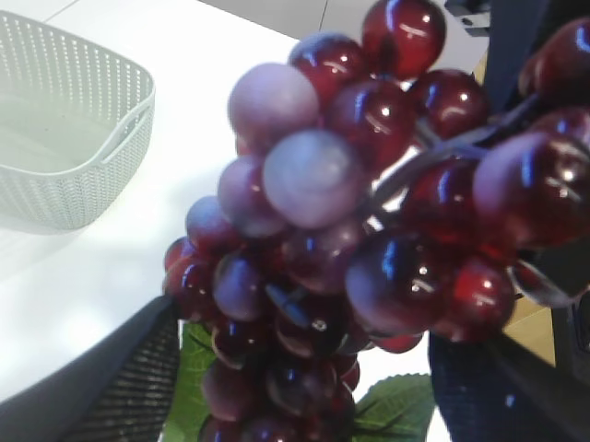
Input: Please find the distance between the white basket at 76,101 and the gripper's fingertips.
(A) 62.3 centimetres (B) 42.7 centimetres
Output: B
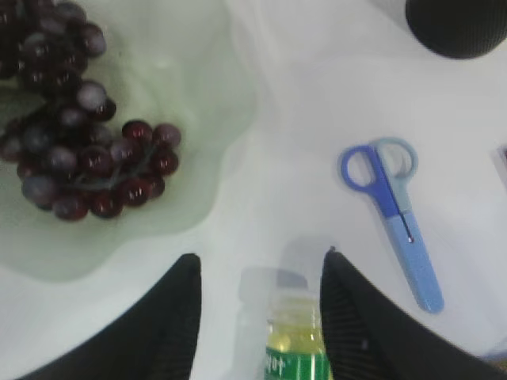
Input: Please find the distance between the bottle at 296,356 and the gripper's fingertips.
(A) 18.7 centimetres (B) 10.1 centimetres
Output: B
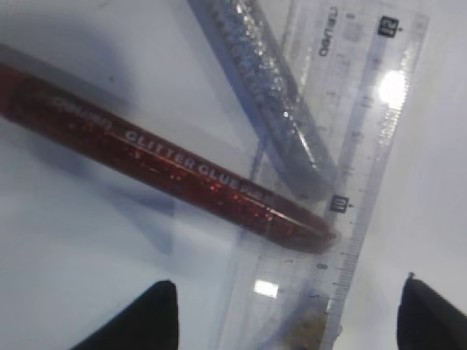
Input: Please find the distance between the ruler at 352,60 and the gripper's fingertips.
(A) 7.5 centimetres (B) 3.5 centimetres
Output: A
